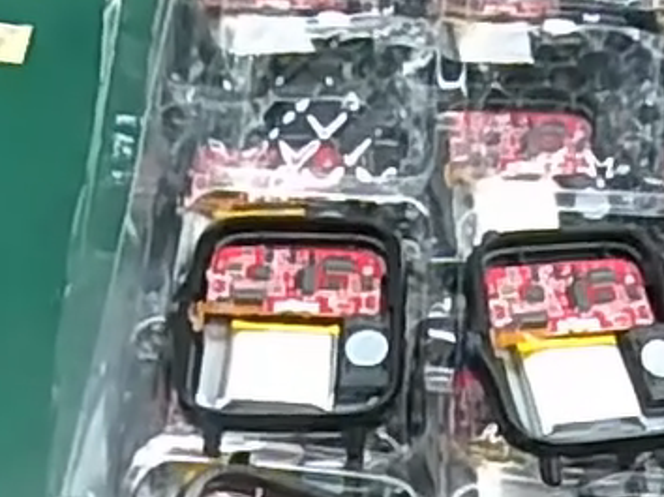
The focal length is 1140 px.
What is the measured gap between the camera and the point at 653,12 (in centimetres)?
24.5

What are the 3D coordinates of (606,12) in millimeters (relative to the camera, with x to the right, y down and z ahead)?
(60, -52, 246)

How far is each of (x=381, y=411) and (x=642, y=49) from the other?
104mm

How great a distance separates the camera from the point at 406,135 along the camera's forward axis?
0.23 m

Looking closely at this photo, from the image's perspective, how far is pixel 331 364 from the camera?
0.640 feet

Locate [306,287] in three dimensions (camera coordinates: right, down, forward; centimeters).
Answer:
(-0.4, 0.7, 20.3)

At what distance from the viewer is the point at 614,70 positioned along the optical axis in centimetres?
23.6

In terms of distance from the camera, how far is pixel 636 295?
0.658 feet

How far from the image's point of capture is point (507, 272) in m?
0.20

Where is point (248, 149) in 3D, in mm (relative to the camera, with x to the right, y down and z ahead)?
(-16, -20, 230)

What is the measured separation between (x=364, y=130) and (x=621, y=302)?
6.4 cm

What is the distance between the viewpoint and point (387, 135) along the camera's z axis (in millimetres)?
230

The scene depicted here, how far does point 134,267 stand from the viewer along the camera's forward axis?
0.22m

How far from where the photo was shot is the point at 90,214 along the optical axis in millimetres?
231
